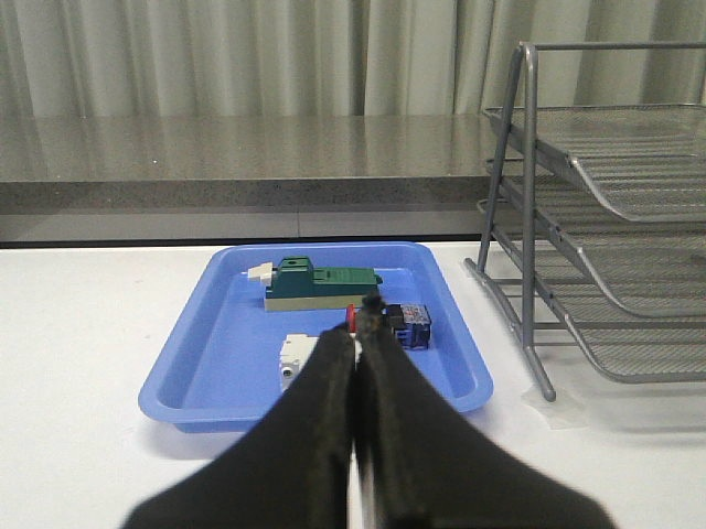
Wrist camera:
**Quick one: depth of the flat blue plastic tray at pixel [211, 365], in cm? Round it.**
Its depth is about 48 centimeters.

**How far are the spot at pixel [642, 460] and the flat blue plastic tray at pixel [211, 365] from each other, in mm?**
Just about 342 millimeters.

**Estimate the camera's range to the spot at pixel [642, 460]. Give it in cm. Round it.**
The depth is 37 centimeters.

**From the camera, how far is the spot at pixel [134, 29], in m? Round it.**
About 1.22 meters from the camera.

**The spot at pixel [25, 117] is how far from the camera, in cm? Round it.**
Roughly 126 centimeters.

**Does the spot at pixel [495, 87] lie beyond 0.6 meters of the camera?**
yes

